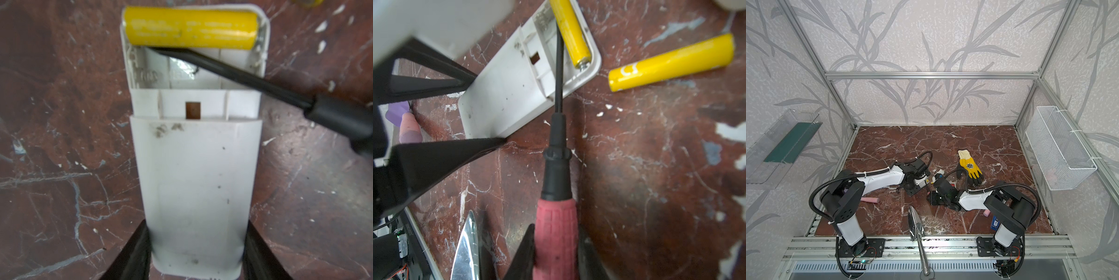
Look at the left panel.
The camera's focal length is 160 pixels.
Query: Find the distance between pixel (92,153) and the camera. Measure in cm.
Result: Around 10.5 cm
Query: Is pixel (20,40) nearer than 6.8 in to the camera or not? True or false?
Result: True
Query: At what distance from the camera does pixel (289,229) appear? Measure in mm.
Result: Around 87 mm
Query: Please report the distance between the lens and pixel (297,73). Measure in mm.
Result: Around 60 mm
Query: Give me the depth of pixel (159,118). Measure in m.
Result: Around 0.062 m
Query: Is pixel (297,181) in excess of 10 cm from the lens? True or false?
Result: False
